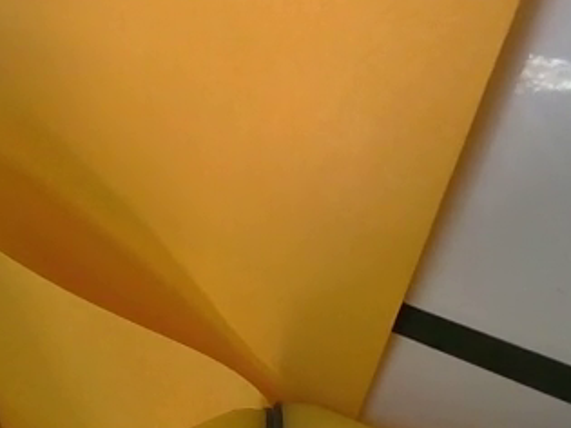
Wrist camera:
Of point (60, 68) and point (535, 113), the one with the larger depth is point (60, 68).
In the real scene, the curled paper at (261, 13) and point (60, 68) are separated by 4.0 cm, point to point.
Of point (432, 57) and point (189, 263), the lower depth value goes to point (432, 57).
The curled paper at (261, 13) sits 8.7 cm from the camera.
